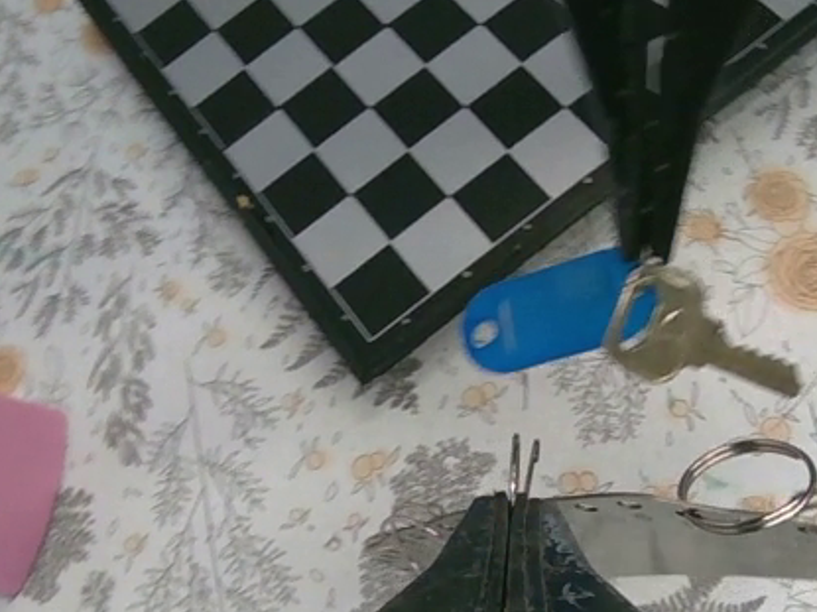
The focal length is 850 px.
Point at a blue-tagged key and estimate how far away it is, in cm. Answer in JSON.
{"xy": [532, 323], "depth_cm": 19.7}
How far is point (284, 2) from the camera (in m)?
0.460
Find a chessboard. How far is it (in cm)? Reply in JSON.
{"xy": [353, 60], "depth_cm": 43.9}
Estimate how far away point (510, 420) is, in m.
0.386
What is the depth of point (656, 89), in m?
0.141
